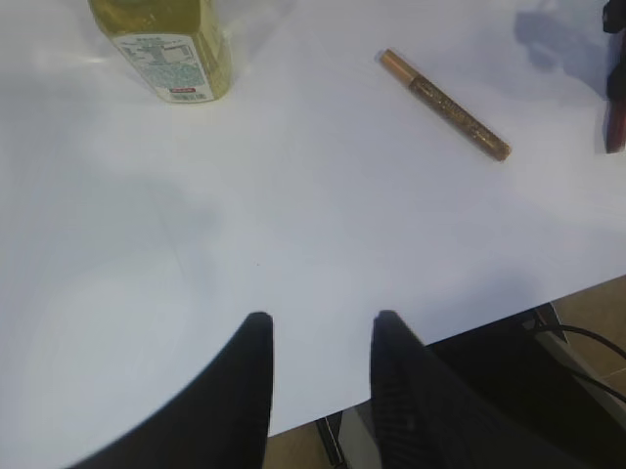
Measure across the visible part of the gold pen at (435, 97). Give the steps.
Actual size: about 12.8 cm
Endpoints: (383, 55), (506, 156)
Size in pixels = sqrt((506 - 383)^2 + (156 - 55)^2) = 159 px
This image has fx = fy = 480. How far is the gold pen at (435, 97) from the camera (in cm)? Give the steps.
Depth = focal length * actual size / size in pixels = 480 * 12.8 / 159 = 38.6 cm
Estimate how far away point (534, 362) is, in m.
0.65
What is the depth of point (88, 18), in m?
0.39
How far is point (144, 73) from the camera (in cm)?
32.4
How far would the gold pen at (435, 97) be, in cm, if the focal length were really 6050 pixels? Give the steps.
Depth = focal length * actual size / size in pixels = 6050 * 12.8 / 159 = 487.0 cm
